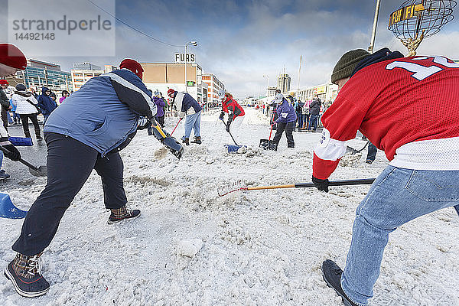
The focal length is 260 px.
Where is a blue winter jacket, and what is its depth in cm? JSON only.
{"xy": [104, 111], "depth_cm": 155.2}
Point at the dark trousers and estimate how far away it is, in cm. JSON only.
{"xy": [66, 187], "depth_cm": 142.6}
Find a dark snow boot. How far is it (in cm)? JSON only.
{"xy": [27, 275], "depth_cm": 139.0}
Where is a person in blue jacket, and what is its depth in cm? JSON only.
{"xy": [76, 160], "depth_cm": 145.7}
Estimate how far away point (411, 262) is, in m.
1.694
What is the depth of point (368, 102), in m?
1.165
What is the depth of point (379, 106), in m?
1.154
